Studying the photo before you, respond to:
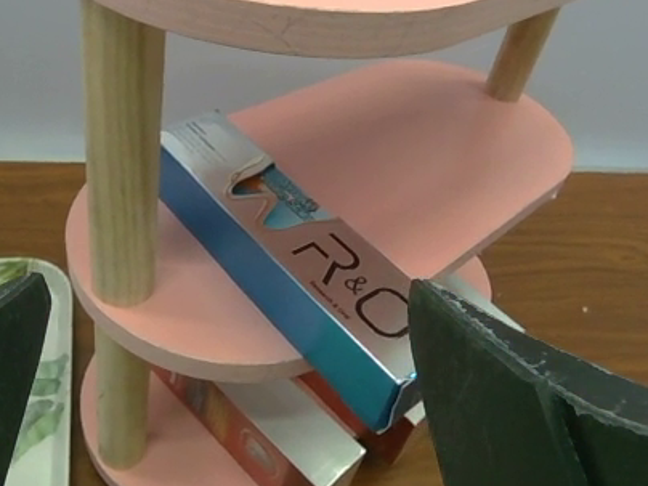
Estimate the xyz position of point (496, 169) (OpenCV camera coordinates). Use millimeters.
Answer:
(117, -51, 437)

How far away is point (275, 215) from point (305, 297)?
0.163 feet

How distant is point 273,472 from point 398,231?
167mm

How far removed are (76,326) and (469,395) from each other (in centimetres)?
44.7

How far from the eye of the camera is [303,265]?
27.9cm

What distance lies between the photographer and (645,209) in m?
0.802

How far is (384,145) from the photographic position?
0.432m

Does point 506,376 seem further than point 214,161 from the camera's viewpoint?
No

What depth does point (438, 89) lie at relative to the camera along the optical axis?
50.9cm

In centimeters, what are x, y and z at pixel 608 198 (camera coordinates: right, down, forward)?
(34.9, -5.7, 80.5)

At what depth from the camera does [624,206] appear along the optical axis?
0.799 metres

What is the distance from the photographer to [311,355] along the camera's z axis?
0.930 ft

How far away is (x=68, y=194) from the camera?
2.004 ft

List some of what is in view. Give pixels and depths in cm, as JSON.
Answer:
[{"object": "blue toothpaste box", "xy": [283, 267], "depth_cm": 27.7}]

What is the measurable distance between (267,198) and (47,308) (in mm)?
172

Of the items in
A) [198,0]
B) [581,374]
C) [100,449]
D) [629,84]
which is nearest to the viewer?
[581,374]

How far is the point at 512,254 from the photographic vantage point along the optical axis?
68.5cm

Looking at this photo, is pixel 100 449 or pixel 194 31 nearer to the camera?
pixel 194 31
